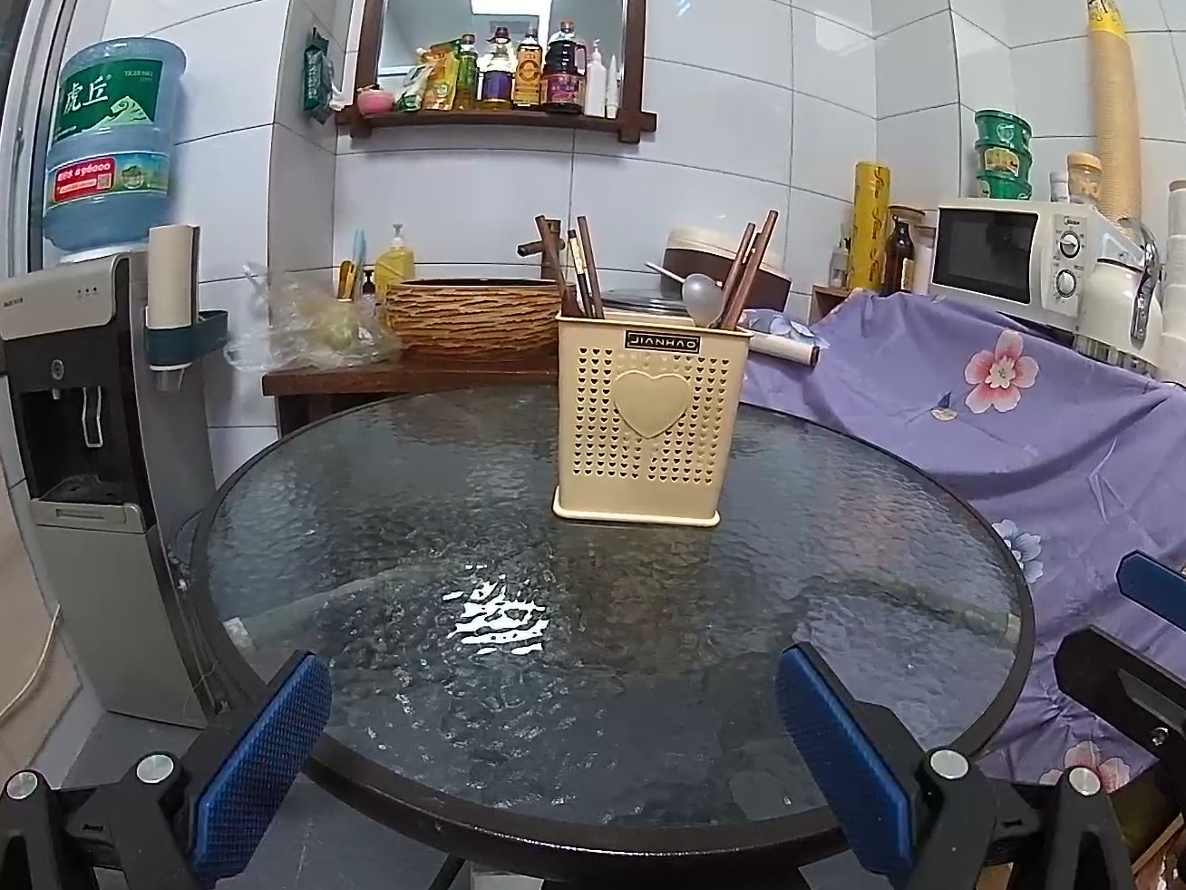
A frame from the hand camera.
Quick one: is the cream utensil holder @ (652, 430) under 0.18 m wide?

yep

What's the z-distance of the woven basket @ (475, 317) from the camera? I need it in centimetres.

about 93.4 cm

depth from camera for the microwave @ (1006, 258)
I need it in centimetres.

about 75.9 cm

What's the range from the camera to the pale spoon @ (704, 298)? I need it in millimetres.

about 399 mm

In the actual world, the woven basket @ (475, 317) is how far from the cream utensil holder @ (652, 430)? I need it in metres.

about 0.625 m

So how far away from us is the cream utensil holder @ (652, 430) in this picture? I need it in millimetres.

about 406 mm

